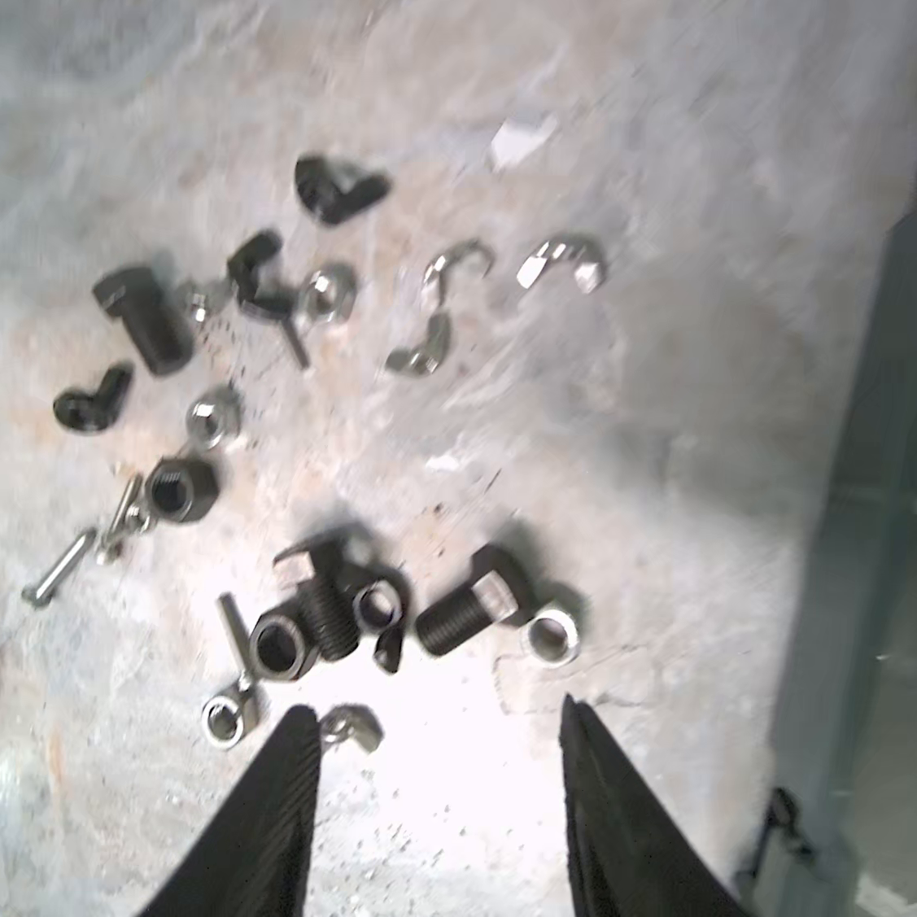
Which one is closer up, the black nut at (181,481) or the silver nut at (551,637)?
That's the silver nut.
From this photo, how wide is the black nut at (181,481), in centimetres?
Looks like 3.1 cm.
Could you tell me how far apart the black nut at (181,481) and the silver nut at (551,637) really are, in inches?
I get 6.0 in.
